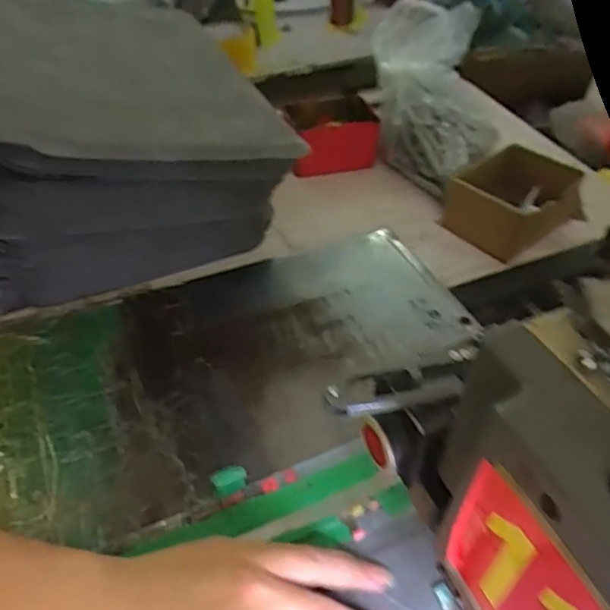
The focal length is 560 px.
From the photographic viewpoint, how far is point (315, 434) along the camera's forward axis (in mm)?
428

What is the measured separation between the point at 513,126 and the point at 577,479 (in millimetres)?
792

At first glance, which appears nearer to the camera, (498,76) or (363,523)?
(363,523)

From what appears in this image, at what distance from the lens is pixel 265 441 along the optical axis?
16.77 inches

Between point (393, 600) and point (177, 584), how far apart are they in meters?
0.131

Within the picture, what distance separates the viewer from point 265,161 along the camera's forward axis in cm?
48.4

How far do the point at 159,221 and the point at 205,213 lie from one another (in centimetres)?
4.2

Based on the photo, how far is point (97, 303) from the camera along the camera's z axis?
525mm

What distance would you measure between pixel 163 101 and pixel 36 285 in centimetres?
20.7

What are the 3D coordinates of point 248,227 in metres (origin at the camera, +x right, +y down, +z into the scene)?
(-0.055, -0.075, 0.547)

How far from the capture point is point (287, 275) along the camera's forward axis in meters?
0.548

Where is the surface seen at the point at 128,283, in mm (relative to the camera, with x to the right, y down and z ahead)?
(-175, -21, 553)

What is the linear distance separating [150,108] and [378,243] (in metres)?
0.254

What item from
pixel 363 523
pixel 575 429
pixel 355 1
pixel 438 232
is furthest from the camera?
pixel 355 1

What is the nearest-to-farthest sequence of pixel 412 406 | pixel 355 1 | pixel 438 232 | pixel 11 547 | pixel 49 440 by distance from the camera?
pixel 412 406 → pixel 11 547 → pixel 49 440 → pixel 438 232 → pixel 355 1

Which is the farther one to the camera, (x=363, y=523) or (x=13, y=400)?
(x=13, y=400)

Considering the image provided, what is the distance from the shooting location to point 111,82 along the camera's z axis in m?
0.431

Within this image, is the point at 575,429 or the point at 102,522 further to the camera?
the point at 102,522

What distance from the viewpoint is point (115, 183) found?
457mm

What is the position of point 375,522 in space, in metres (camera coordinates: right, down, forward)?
(0.047, 0.145, 0.374)

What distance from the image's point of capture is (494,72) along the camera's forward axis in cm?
144.6

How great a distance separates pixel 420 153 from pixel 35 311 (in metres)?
0.456

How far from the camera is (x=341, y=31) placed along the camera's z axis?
4.157 ft
